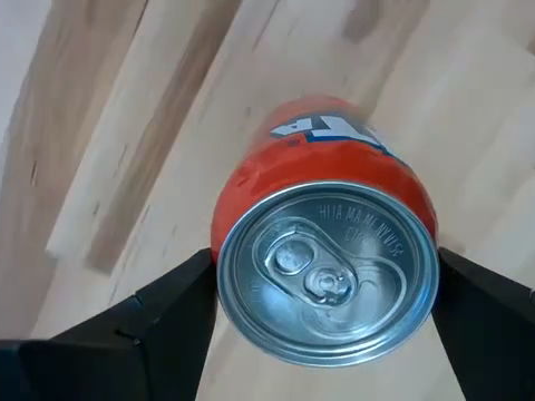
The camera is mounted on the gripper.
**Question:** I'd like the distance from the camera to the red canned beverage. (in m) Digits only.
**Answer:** 0.085

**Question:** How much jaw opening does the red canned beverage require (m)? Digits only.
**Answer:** 0.059

